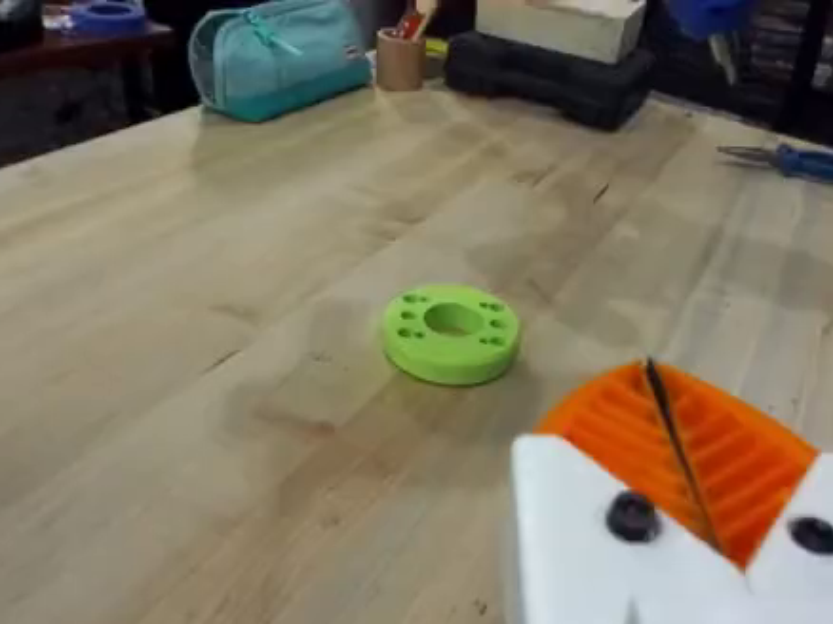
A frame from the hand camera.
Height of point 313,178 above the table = 0 millimeters
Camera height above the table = 277 millimeters
